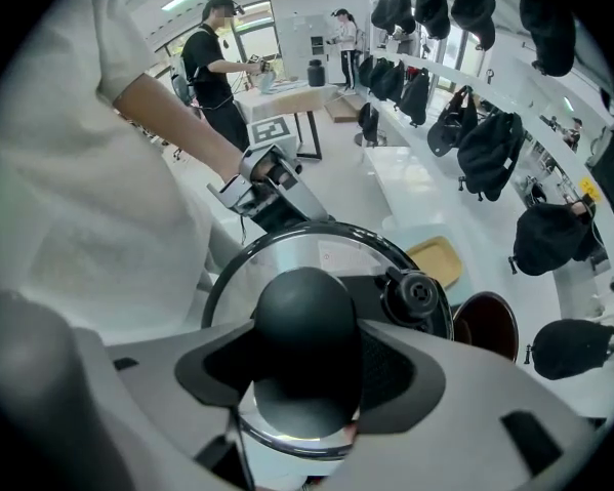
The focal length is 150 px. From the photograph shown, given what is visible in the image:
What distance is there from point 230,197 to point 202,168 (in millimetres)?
2428

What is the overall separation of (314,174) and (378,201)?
27.00 inches

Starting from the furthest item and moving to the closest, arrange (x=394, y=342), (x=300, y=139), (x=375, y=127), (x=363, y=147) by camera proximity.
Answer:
(x=300, y=139) > (x=363, y=147) > (x=375, y=127) > (x=394, y=342)

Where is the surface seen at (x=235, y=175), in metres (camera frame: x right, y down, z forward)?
(-0.105, -0.102, 0.205)

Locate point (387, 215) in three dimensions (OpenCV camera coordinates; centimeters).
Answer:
(66.5, -24.6, 117.3)

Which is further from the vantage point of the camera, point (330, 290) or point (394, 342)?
point (330, 290)

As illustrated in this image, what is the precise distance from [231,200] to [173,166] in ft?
11.036

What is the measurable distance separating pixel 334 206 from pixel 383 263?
1.204 meters

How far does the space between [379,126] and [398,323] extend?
4.268ft

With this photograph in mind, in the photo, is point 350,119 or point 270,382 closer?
point 270,382

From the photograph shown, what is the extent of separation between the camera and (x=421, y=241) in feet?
1.184

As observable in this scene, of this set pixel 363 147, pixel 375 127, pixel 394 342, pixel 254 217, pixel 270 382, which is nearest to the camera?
pixel 394 342

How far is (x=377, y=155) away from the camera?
3.984 ft

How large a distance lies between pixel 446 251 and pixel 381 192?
1.135 m

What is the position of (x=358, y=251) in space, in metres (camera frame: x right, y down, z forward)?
(0.054, 0.006, 0.158)

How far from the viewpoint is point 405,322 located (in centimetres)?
10.7

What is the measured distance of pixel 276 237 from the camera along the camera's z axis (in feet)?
0.576

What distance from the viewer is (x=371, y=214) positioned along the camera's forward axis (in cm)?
121.1

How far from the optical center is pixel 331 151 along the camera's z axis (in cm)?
162.6

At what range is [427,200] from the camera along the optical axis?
0.944 m

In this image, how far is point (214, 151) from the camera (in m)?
0.197

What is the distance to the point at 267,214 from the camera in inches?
9.50

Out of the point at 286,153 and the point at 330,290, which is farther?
the point at 286,153
